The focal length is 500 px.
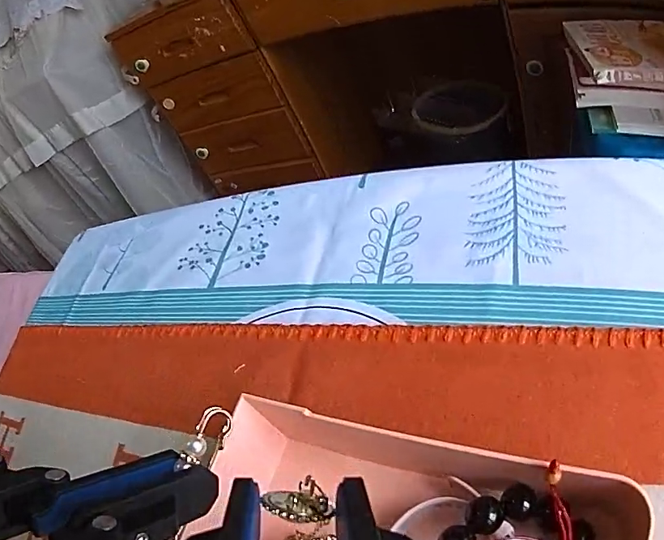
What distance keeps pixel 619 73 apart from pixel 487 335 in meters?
0.495

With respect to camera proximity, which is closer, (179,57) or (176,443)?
(176,443)

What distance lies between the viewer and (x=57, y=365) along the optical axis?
367 millimetres

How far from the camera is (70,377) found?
1.141 feet

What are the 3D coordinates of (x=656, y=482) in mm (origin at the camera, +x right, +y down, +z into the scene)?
(143, 83, 166)

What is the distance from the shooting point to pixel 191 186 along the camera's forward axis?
139.9 centimetres

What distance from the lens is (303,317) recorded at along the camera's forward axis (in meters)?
0.300

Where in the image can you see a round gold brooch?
(291, 504)

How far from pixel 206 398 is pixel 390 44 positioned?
1171 millimetres

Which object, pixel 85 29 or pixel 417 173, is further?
pixel 85 29

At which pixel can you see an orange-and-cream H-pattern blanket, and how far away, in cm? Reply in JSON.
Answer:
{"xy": [538, 389], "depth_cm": 21.6}

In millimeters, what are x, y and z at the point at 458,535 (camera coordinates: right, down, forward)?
(47, 92, 154)

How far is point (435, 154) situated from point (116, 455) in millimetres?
1036

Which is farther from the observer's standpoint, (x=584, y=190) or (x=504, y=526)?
(x=584, y=190)

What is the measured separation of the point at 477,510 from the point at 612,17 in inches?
34.53

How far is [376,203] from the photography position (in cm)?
34.5

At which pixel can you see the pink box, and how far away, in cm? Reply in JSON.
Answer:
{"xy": [639, 519], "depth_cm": 13.0}

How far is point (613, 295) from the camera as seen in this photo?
0.234 metres

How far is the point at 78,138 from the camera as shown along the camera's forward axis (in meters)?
1.148

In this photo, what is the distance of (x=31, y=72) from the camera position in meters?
1.032
